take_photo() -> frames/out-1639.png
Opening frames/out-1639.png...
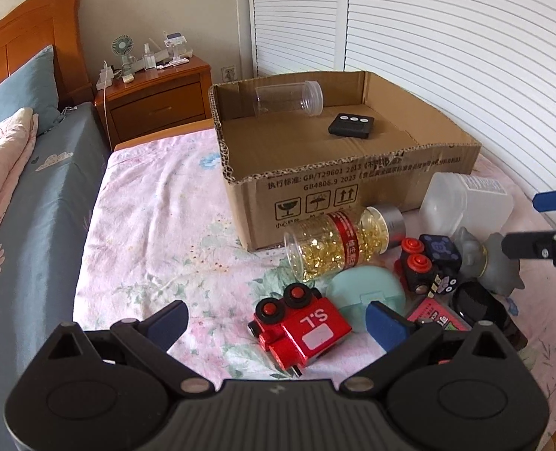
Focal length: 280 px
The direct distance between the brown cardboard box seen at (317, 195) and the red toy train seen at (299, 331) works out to 9.9 cm.
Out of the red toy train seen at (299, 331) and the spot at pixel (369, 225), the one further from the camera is the spot at pixel (369, 225).
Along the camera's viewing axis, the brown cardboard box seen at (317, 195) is 20.5 cm out.
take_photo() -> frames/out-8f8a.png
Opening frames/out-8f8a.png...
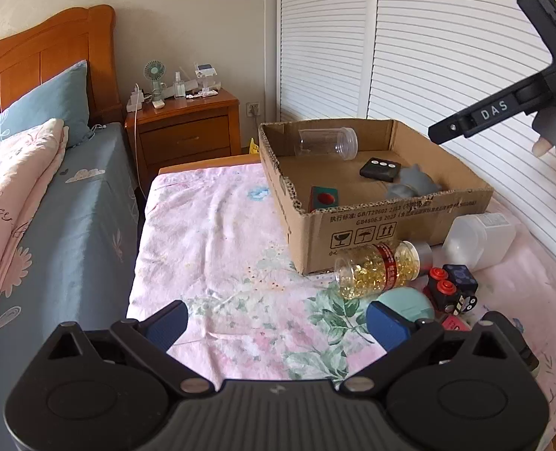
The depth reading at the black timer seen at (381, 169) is 38.5 cm.
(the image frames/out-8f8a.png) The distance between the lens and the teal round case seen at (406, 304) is 21.2 cm.
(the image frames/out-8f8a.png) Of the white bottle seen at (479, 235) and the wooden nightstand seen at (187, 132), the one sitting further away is the wooden nightstand.
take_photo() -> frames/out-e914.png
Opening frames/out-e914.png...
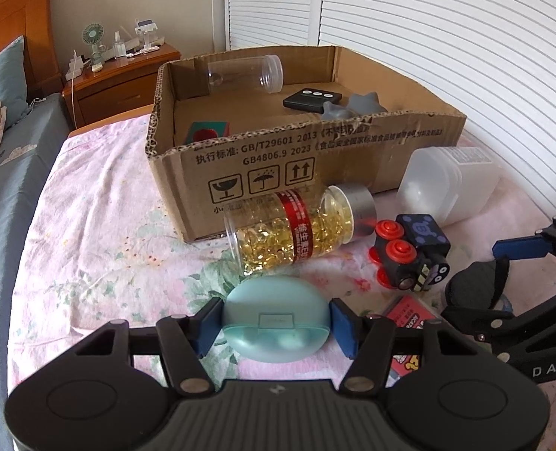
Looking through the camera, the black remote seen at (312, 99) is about 29.7 cm away.
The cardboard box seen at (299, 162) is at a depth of 17.0 cm.
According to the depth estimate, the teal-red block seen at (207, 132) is 17.6 cm from the camera.
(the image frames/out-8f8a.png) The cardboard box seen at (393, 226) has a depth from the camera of 24.9 cm.
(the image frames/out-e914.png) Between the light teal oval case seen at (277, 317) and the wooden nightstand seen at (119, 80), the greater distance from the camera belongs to the wooden nightstand.
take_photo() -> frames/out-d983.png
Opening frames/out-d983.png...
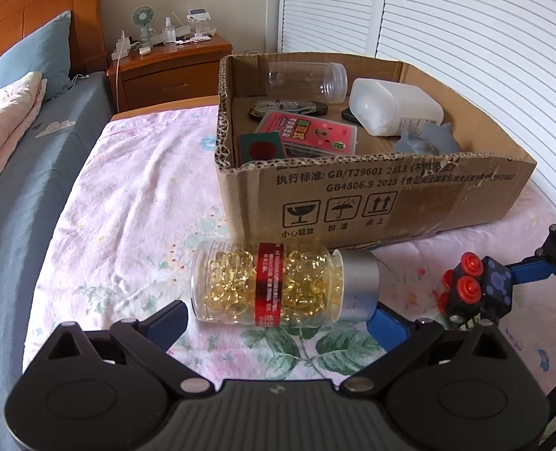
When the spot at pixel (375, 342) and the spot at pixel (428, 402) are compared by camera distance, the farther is the spot at pixel (375, 342).
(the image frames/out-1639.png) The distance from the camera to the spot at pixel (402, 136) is 33.1 cm.
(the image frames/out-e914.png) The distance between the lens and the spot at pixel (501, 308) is 15.4 cm.
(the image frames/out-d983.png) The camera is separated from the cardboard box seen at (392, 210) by 16.1 cm.
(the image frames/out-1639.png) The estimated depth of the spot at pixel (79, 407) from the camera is 4.0 cm.
